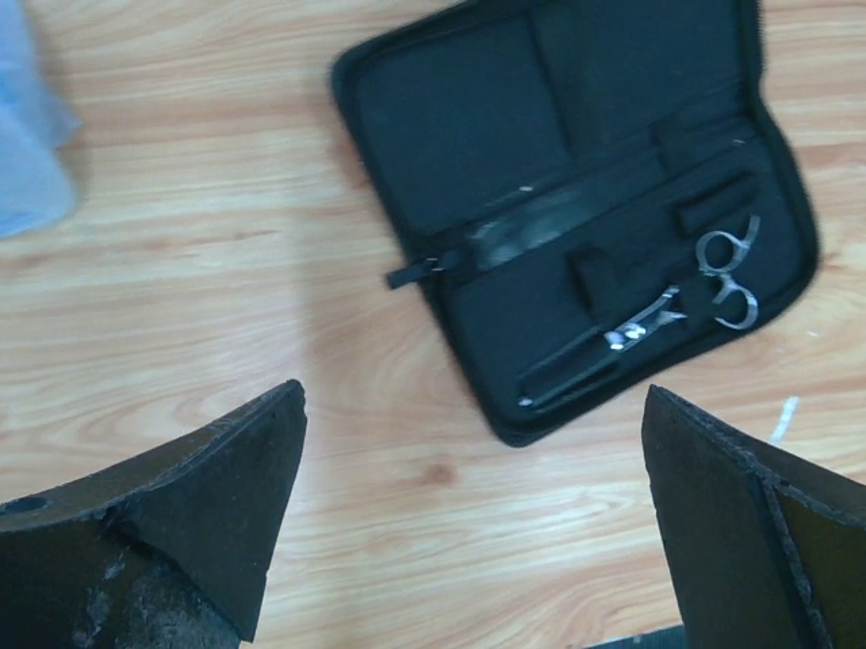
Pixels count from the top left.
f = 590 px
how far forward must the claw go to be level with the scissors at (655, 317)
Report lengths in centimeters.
12.6 centimeters.
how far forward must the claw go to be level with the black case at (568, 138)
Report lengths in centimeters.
18.6 centimeters.
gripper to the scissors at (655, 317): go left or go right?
Right.
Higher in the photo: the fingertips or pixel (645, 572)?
The fingertips.
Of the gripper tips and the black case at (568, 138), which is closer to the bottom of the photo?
The gripper tips.
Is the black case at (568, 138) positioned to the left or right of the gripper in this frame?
Right.
